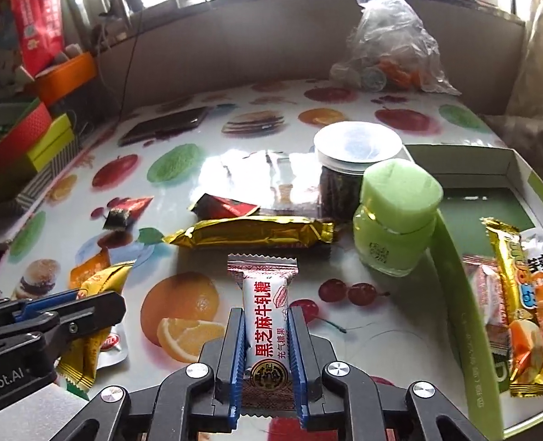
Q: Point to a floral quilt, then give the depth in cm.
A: I don't see any floral quilt in this image.
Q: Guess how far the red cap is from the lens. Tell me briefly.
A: This photo doesn't show any red cap.
Q: Give me the depth of the green jar. Tell me briefly.
A: The camera is 15.0 cm from the green jar.
Q: Point to a long gold packet.
A: (252, 231)
Q: What is the Euclidean distance between the white lid at (354, 170) and the point at (297, 93)? Tell me briefly.
A: Roughly 35.2 cm.
Q: Less than 20 cm between the lens and the point at (38, 134)?
A: nope
